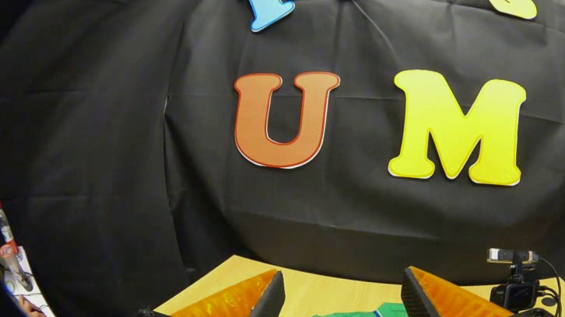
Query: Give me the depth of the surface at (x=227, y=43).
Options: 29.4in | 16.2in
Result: 29.4in
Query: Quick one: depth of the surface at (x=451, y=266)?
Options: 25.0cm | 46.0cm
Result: 46.0cm
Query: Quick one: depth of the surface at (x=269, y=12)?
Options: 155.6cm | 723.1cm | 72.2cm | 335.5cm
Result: 72.2cm
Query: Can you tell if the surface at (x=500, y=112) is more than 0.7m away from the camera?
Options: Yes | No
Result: No
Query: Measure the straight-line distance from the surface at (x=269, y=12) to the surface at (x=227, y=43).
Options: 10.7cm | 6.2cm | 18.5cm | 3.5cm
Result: 18.5cm
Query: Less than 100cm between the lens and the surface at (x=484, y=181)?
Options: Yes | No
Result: Yes
